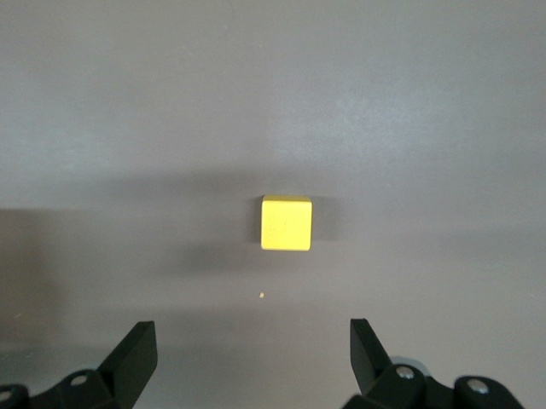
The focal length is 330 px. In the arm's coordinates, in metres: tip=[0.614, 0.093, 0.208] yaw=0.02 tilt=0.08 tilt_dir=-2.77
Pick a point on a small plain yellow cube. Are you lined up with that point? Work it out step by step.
Small plain yellow cube: pixel (285, 213)
Going straight down, the gripper lands at: (274, 243)
Offset right in the image ≈ 0.011 m
Offset up in the image ≈ 0.030 m
Image right, in the arm's axes = (cos(yaw), sin(yaw)) = (cos(0.02), sin(0.02)) = (1.000, 0.020)
Image up, in the arm's axes = (-sin(yaw), cos(yaw)) = (-0.020, 1.000)
Move = offset right × image right + offset up × image up = 0.011 × (1.000, 0.020) + 0.030 × (-0.020, 1.000) = (0.010, 0.030) m
Goal = tip + move = (0.614, 0.093) + (0.010, 0.030) = (0.624, 0.123) m
Distance to move = √(0.010² + 0.030²) = 0.032 m
Lined up (within 0.02 m)? 0.032 ≥ 0.02, so no
